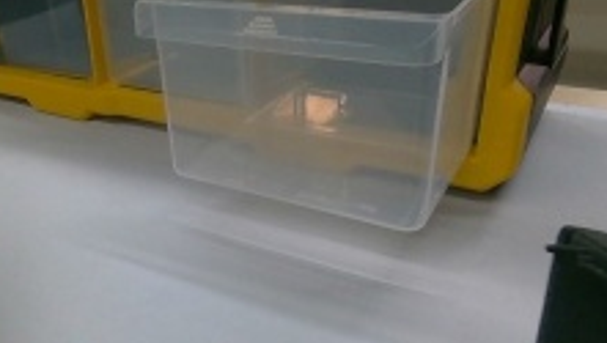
- Depth comparison between the point at column 83, row 297 and the point at column 531, row 166: which is farther?
- the point at column 531, row 166
- Estimate, in the real 3D scene, the distance from the point at column 83, row 297 to the point at column 531, row 166.
- about 23.7 centimeters
- Depth estimate for the point at column 479, row 187, please.
- about 29.1 centimeters
- Checking: how far is the point at column 298, row 281 from my camera right now?
- about 23.9 centimeters
- At what distance from the camera does the point at column 287, row 187 appear?
- about 24.3 centimeters
- What's the extra depth of the point at column 473, row 220 beyond the point at column 534, row 294?
- about 4.8 centimeters
